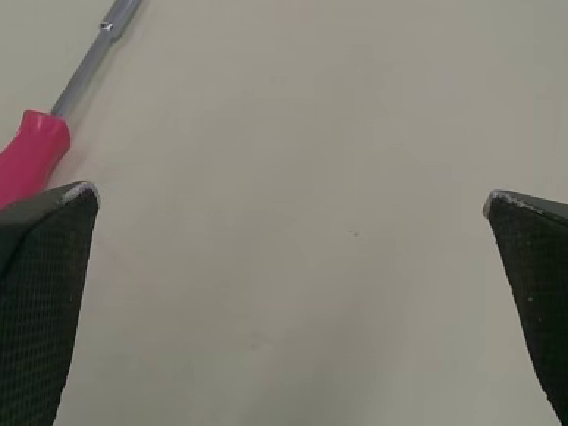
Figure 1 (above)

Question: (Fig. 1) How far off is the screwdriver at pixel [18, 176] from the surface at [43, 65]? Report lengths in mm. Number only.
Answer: 57

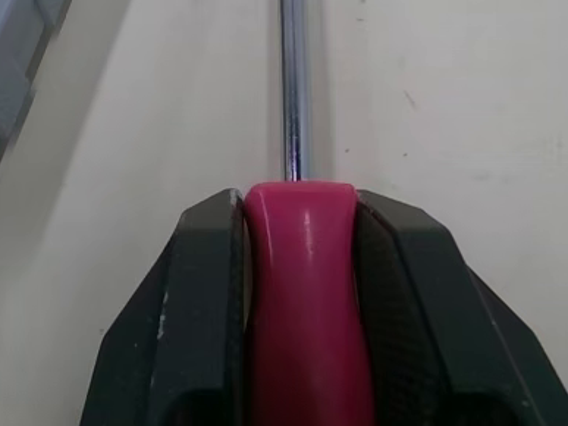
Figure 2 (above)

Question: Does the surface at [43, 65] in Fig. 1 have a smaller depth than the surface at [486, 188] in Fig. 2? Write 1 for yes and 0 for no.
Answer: 0

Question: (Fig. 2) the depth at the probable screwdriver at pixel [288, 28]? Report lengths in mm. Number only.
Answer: 111

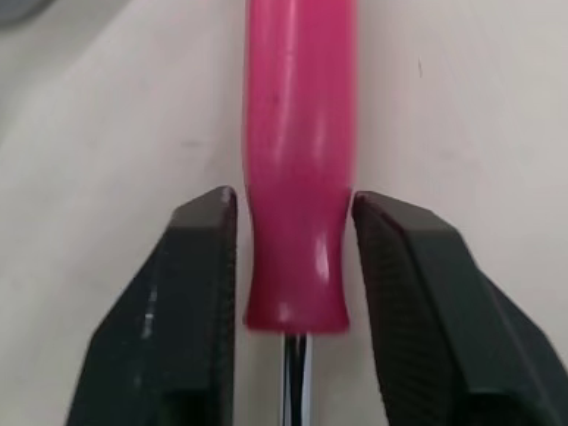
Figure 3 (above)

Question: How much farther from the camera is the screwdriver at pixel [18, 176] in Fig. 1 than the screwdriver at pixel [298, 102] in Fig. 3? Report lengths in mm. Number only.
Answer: 92

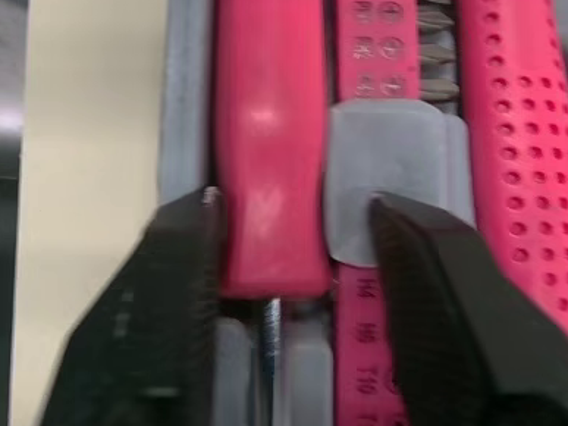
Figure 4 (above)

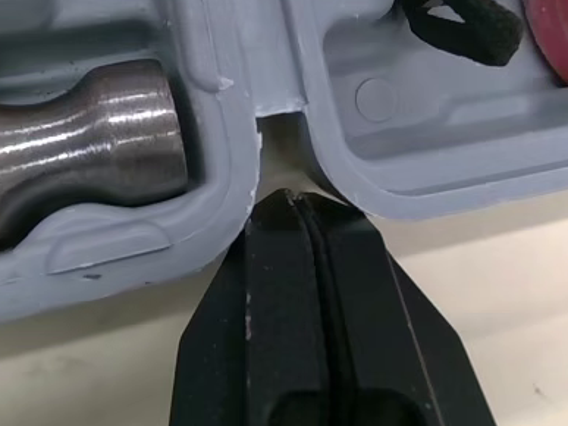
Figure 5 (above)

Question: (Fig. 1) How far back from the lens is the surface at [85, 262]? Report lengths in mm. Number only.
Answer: 95

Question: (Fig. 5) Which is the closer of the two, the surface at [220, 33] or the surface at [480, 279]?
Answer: surface at [220, 33]

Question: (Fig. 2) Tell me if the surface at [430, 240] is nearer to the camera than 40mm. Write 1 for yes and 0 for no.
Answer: 0

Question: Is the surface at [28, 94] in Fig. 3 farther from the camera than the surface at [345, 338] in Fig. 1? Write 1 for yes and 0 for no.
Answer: 0

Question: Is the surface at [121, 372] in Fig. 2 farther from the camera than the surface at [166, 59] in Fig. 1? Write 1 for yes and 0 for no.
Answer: 0

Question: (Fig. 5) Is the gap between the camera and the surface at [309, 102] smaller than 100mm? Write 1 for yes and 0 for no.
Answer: 1

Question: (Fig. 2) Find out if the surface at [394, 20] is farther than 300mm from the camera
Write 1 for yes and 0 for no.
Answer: 0

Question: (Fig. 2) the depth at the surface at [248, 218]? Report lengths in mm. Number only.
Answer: 92

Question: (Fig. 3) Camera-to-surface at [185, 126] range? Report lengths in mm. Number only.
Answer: 114

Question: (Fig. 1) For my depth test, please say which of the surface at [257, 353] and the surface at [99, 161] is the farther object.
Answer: surface at [99, 161]

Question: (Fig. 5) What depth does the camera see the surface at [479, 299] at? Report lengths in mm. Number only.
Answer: 113

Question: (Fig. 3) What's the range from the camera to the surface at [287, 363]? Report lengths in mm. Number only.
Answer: 100

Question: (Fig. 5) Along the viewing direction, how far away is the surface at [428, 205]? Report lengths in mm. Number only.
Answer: 92

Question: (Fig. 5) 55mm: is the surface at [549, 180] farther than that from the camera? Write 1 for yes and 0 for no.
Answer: 1

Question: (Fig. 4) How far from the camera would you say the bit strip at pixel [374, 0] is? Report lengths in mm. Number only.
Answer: 113

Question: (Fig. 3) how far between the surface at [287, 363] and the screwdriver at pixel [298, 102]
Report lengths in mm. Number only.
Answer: 45

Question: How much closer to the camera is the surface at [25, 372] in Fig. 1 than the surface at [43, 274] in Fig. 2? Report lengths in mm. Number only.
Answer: 31

